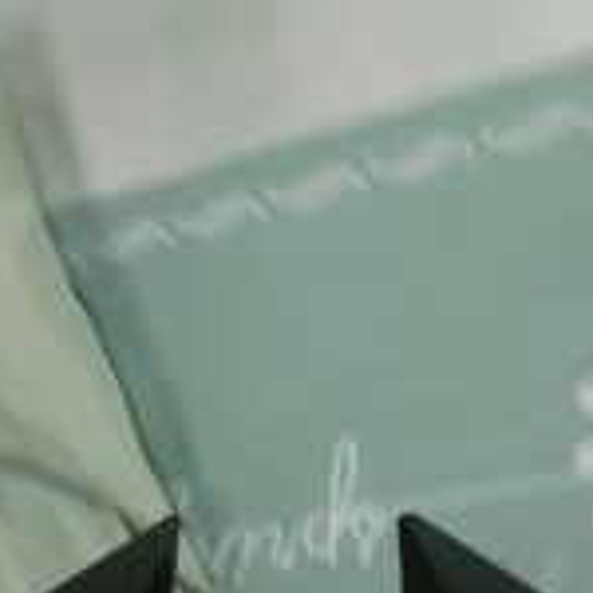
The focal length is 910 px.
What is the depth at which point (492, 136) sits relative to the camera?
0.29 m

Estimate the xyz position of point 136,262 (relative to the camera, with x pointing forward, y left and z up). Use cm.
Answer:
(33.3, 5.9, 1.2)

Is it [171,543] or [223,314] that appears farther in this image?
[223,314]

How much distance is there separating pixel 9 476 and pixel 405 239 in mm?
186

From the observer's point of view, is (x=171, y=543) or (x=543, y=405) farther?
(x=543, y=405)

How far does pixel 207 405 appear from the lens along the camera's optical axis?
331 millimetres

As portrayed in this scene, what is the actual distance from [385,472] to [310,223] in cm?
9.1

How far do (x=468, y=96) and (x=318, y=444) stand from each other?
0.13 m

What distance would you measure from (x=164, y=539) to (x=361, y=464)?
15.3 centimetres

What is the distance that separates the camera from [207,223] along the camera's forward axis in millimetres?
323

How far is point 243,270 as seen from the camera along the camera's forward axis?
12.65 inches

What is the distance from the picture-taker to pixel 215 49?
319 mm

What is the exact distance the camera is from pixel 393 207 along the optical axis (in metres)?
0.30

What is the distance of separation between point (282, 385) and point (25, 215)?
11.7 centimetres

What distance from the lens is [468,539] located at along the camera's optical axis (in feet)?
1.02

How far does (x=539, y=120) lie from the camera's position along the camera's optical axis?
287 mm

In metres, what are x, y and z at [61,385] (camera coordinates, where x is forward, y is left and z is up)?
(0.346, 0.091, -0.034)

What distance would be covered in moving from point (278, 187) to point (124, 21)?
8.2cm

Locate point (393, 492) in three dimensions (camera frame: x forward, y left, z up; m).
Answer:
(0.316, -0.034, -0.069)

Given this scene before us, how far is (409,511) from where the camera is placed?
1.036 ft
